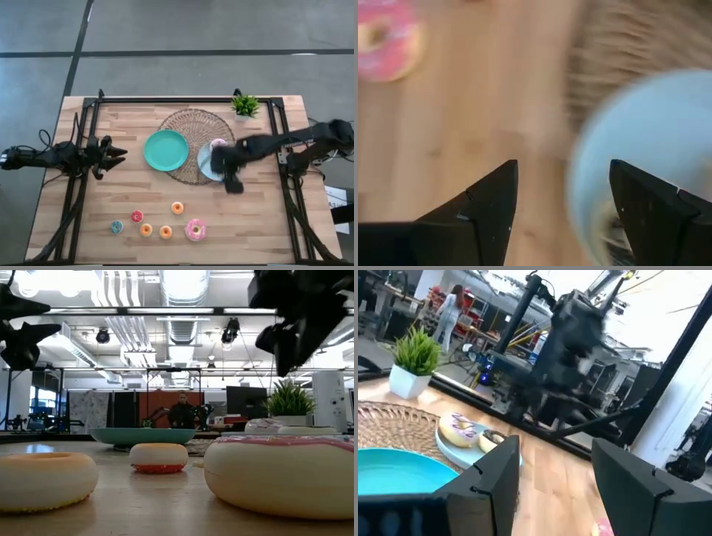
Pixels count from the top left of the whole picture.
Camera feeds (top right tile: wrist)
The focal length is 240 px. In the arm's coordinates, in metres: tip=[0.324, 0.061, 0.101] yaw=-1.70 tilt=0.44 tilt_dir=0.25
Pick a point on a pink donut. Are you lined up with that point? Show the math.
Pink donut: pixel (378, 45)
Going straight down, the gripper lands at: (577, 159)
Error right in the picture ≈ -0.205 m
Error up in the picture ≈ 0.114 m
Picture right, in the arm's axes = (cos(yaw), sin(yaw)) = (cos(-1.70), sin(-1.70)) = (-0.129, -0.992)
Picture up, in the arm's axes = (-sin(yaw), cos(yaw)) = (0.992, -0.129)
Move = error right × picture right + error up × picture up = -0.205 × (-0.129, -0.992) + 0.114 × (0.992, -0.129) = (0.140, 0.189) m
Target = tip + move = (0.324, 0.061) + (0.140, 0.189) = (0.464, 0.250) m
Length of the move = √(0.140² + 0.189²) = 0.235 m
Lined up (within 0.02 m)? 0.235 ≥ 0.02, so no
